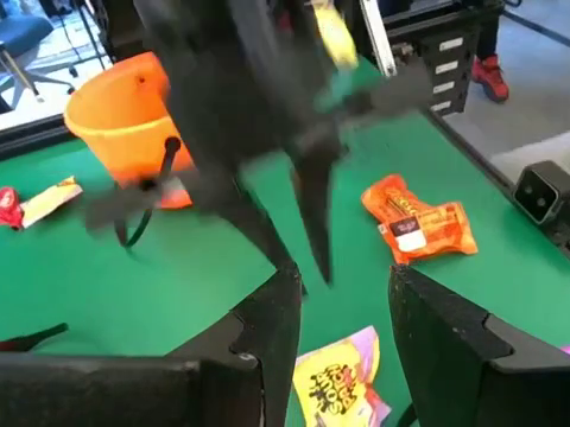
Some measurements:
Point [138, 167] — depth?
403mm

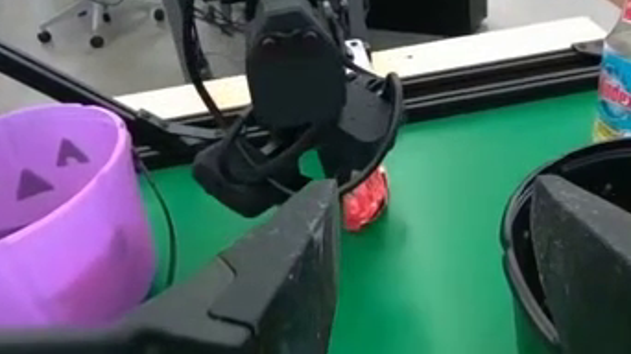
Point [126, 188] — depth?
424mm

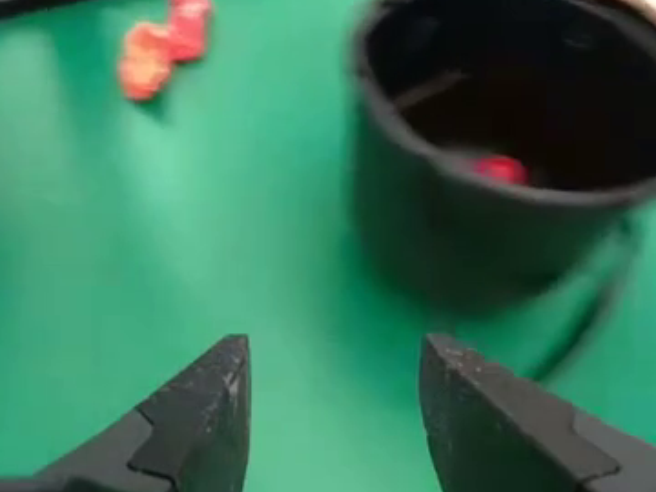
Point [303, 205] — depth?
410mm

